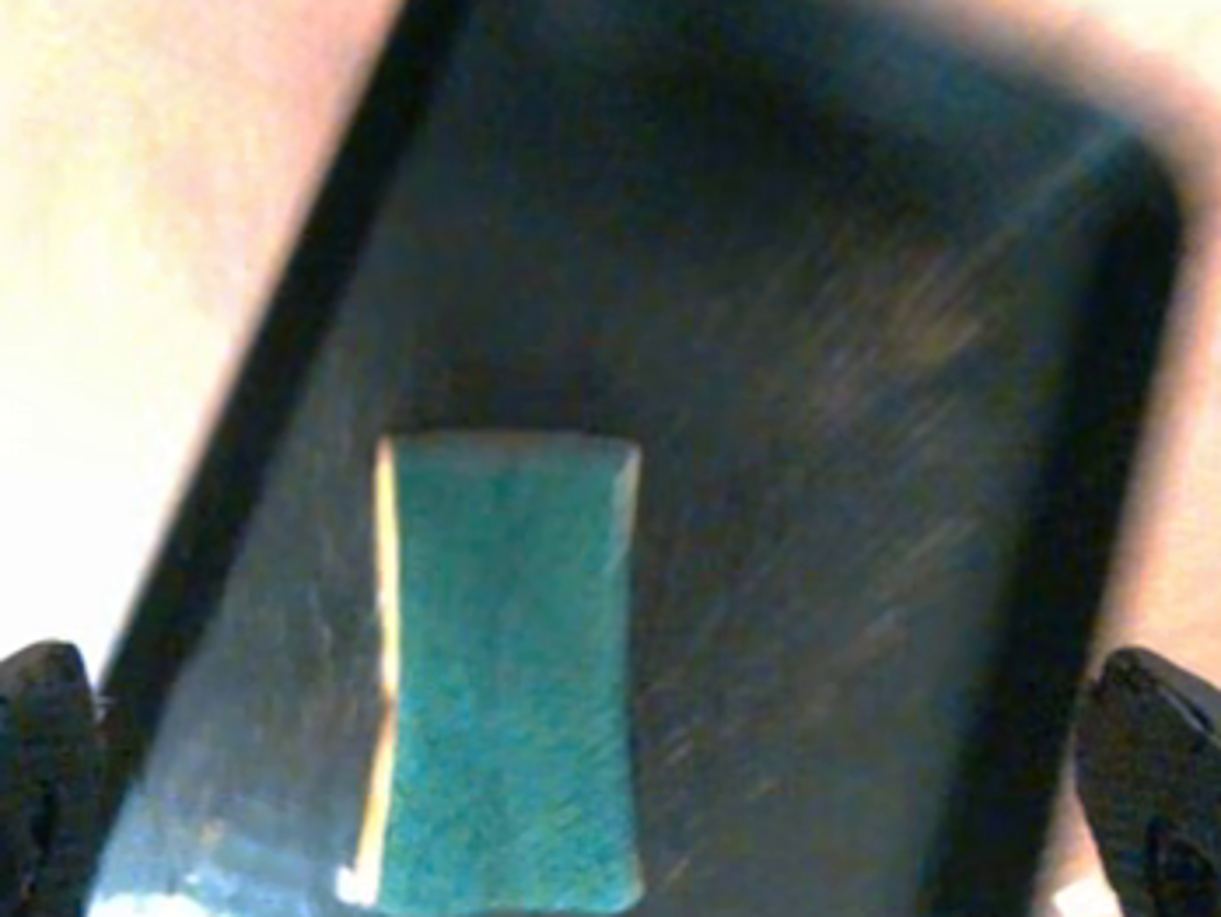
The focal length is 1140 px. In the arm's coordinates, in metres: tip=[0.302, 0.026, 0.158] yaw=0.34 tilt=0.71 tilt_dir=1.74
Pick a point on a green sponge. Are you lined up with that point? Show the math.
Green sponge: at (502, 673)
Spot straight below the gripper: (478, 629)
Offset right in the picture ≈ 0.005 m
Offset up in the picture ≈ -0.009 m
Picture right, in the arm's axes = (cos(yaw), sin(yaw)) = (cos(0.34), sin(0.34)) = (0.943, 0.333)
Picture up, in the arm's axes = (-sin(yaw), cos(yaw)) = (-0.333, 0.943)
Move = offset right · picture right + offset up · picture up = 0.005 · (0.943, 0.333) + (-0.009) · (-0.333, 0.943) = (0.008, -0.007) m
New position = tip + move = (0.302, 0.026) + (0.008, -0.007) = (0.310, 0.019) m
Distance to move = √(0.008² + (-0.007)²) = 0.011 m
Lined up (within 0.02 m)? 0.011 < 0.02, so yes
